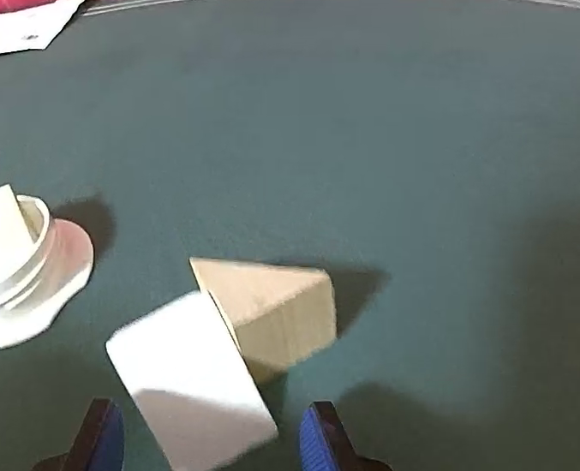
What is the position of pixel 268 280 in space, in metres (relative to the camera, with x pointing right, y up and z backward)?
(-0.005, -0.011, -0.133)

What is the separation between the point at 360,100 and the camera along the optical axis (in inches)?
9.67

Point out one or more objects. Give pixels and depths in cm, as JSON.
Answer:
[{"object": "white striped wedge", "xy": [194, 390], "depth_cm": 12.7}, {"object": "plain wooden wedge", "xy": [276, 309], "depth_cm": 12.9}]

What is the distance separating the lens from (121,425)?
4.26 inches

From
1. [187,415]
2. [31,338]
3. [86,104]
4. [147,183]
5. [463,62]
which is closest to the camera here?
[187,415]

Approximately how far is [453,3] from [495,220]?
8.35 inches

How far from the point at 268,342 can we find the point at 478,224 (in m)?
0.09

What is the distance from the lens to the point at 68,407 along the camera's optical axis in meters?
0.14

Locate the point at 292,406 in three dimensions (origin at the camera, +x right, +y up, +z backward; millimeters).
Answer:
(1, -46, -139)

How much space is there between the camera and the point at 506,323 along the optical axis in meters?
0.15

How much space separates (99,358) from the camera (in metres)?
0.16

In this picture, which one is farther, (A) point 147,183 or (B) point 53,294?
(A) point 147,183

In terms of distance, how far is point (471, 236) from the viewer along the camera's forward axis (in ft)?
0.58

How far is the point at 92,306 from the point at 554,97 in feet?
0.75

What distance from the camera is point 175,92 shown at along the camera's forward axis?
0.28 m

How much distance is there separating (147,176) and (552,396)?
0.18m

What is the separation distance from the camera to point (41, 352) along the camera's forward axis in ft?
0.53

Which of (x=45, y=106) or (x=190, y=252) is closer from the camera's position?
(x=190, y=252)
